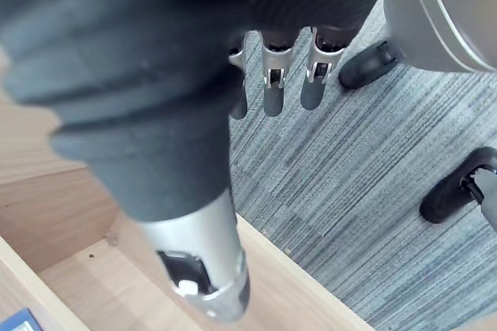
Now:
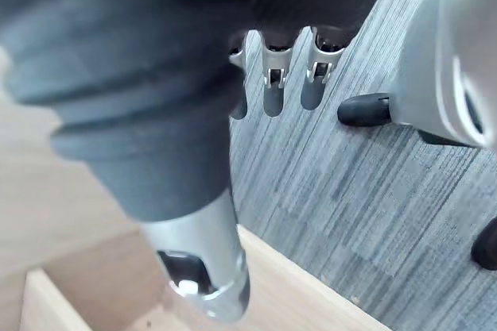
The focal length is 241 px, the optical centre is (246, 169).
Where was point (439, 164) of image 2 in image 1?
[384, 147]
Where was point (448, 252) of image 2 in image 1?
[371, 222]
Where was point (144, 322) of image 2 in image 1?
[86, 254]
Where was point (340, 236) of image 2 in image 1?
[286, 198]
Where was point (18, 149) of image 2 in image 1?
out of view
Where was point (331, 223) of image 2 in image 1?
[280, 185]
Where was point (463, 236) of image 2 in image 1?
[386, 211]
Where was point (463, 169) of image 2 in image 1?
[402, 155]
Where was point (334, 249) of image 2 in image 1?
[278, 208]
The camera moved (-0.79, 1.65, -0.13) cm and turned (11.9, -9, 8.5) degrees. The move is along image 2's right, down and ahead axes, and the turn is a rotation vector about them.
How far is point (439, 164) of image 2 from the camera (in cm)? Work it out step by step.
Match in image 1: (384, 147)
Lens distortion: small
With the camera's turn undone = (384, 147) rotated by (-11.9, 9, -8.5) degrees = (437, 172)
Shift in y = 172 - 164 = 8 px, too small to triangulate
Estimated depth: about 50.6 cm
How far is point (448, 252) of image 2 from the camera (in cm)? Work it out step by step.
Match in image 1: (371, 222)
Lens distortion: small
With the camera's turn undone = (371, 222) rotated by (-11.9, 9, -8.5) degrees = (447, 261)
Shift in y = 261 - 252 = 9 px, too small to triangulate
Estimated depth: about 51.0 cm
